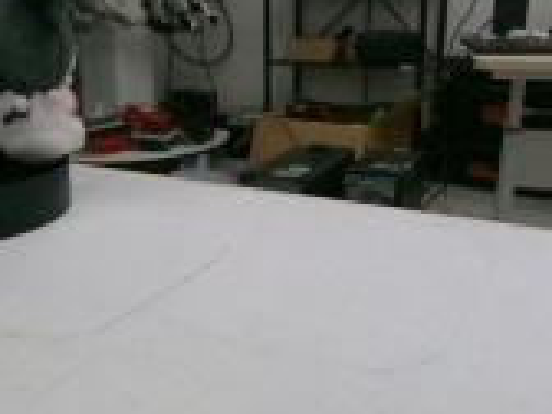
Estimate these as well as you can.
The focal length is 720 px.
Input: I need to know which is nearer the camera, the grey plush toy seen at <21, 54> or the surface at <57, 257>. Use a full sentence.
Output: Between the grey plush toy seen at <21, 54> and the surface at <57, 257>, the one more in the foreground is the surface at <57, 257>.
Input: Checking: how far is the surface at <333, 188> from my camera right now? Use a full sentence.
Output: The image puts the surface at <333, 188> at a depth of 182.7 centimeters.
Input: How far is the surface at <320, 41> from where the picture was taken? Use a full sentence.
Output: From the viewpoint of this photo, the surface at <320, 41> is 305.9 centimeters away.
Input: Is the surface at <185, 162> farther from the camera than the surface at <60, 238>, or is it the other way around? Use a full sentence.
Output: Of the surface at <185, 162> and the surface at <60, 238>, the more remote from the camera is the surface at <185, 162>.
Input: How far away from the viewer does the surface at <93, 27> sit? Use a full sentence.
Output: In camera coordinates, the surface at <93, 27> has a depth of 291.8 centimeters.
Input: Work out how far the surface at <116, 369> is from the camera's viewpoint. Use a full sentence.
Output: Relative to the camera, the surface at <116, 369> sits at a depth of 26.3 centimeters.
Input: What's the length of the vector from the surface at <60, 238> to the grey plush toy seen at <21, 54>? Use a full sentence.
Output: The distance of the surface at <60, 238> from the grey plush toy seen at <21, 54> is about 12.4 centimeters.
